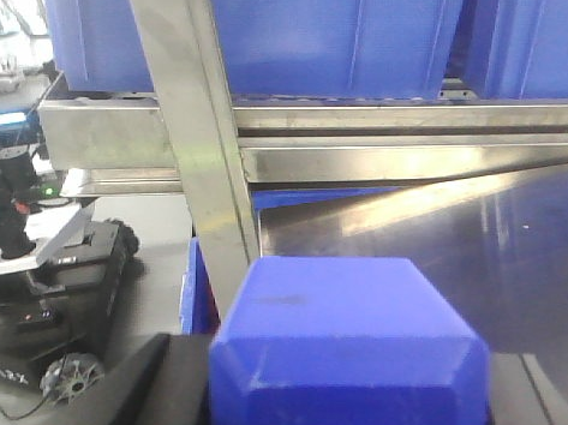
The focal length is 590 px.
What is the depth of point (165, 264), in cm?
193.6
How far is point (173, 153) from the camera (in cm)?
56.9
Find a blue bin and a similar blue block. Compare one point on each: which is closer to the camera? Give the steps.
Blue bin: at (539, 47), depth ≈ 66.6 cm
Similar blue block: at (350, 373), depth ≈ 7.8 cm
Comparison: 7.8 < 66.6
Answer: similar blue block
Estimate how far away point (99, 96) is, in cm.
62.4
